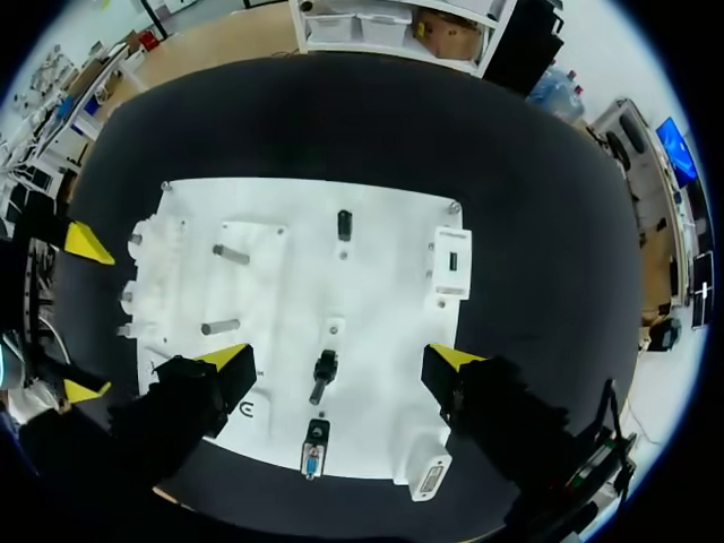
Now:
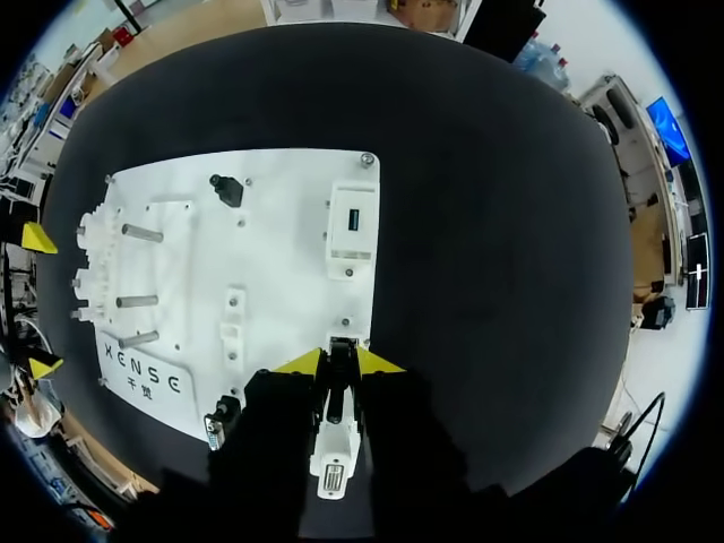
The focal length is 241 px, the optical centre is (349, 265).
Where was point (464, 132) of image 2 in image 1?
[519, 183]
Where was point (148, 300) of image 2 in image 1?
[231, 325]
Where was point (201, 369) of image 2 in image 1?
[284, 394]
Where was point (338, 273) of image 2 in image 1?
[433, 305]
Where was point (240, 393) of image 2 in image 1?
[328, 415]
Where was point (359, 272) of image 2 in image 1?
[449, 304]
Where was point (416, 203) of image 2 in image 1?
[488, 246]
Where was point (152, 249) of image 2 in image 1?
[234, 270]
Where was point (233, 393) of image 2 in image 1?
[322, 416]
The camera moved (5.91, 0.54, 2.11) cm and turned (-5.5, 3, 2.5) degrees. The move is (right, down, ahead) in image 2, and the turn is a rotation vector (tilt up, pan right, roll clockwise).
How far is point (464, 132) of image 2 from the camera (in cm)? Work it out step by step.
In image 1: (519, 183)
Lens distortion: too large to triangulate
Estimated depth ≈ 16.5 cm
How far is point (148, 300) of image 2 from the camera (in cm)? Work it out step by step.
In image 1: (231, 325)
Lens distortion: too large to triangulate
Estimated depth ≈ 13.3 cm
